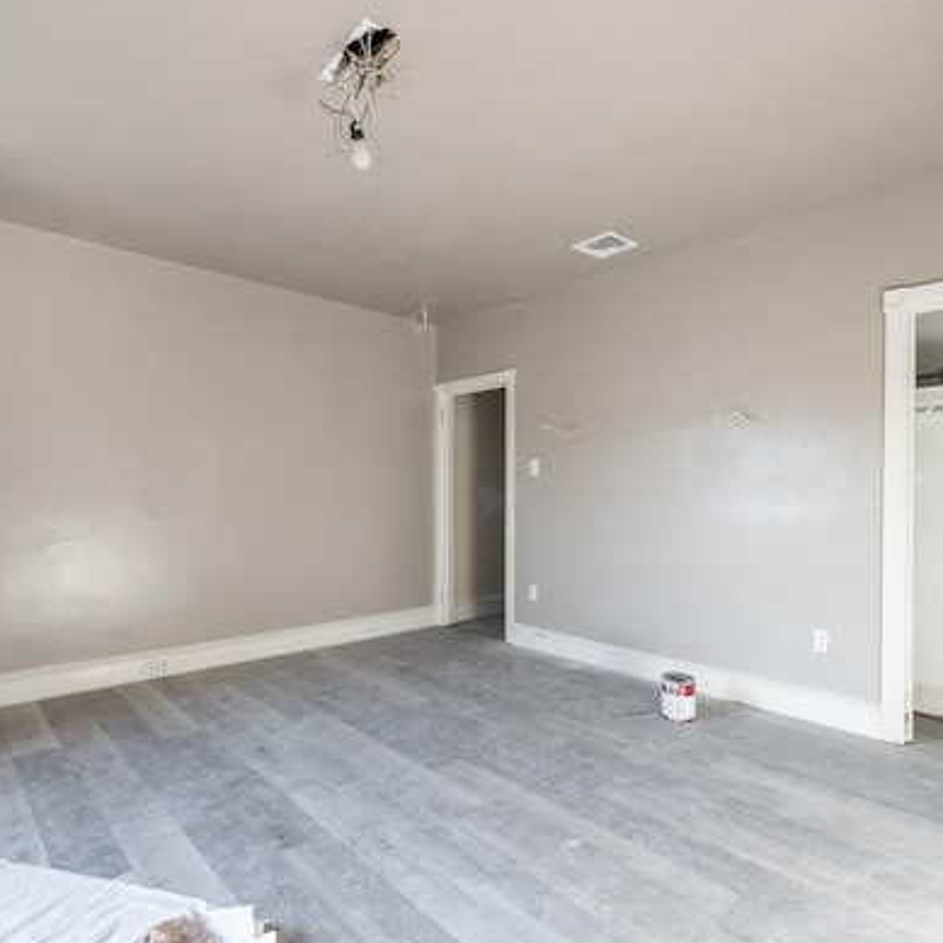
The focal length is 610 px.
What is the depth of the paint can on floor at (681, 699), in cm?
318.6
